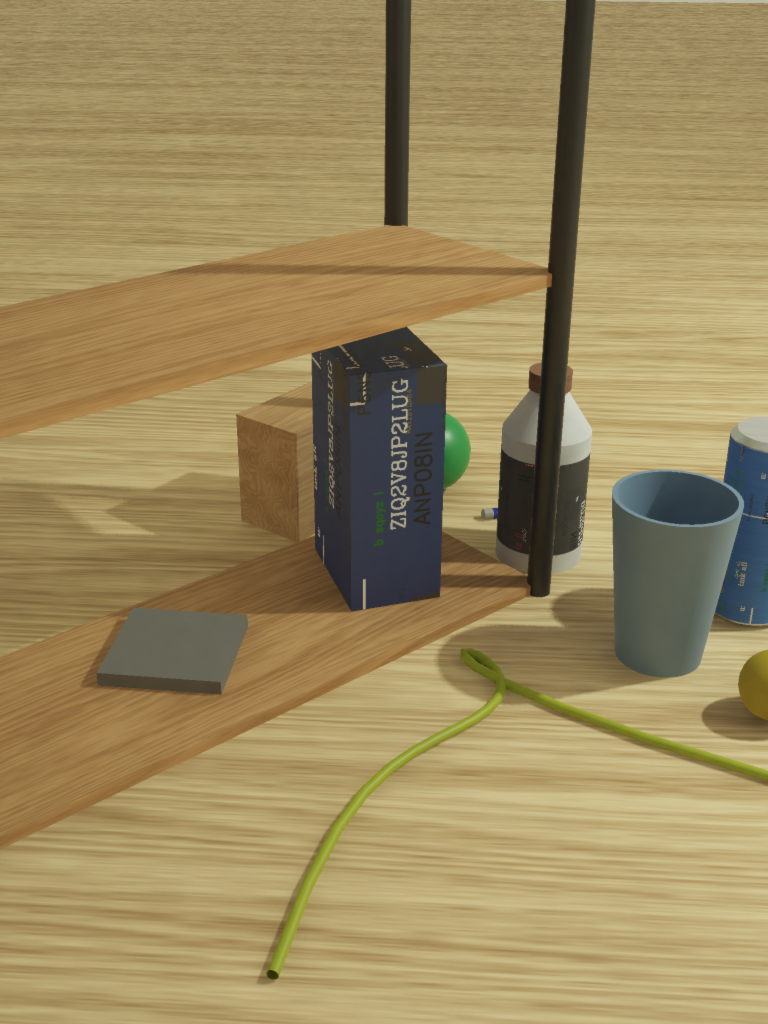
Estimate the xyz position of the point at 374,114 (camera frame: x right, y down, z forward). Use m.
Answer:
(-0.019, -0.814, 2.591)

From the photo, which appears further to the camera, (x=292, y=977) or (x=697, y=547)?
(x=697, y=547)

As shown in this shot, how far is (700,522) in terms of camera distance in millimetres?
804

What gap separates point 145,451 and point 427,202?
958mm

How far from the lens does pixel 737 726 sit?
751 millimetres

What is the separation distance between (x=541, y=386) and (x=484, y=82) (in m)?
2.364

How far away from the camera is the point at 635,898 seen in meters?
0.625

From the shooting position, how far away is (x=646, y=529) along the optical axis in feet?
2.442

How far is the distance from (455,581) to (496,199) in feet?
3.877

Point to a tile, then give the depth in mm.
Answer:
(174, 651), 788 mm

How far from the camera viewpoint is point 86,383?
0.611 metres

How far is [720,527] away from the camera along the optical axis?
0.740 m

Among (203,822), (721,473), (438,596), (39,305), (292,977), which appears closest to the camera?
(292,977)

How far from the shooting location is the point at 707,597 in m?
0.768

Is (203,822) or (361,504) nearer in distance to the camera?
(203,822)

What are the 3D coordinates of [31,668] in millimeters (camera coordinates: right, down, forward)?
(-219, 97, 786)

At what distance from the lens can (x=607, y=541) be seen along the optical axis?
95.6 cm

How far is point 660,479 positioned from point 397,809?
0.275m

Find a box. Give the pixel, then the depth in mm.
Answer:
(379, 467), 806 mm
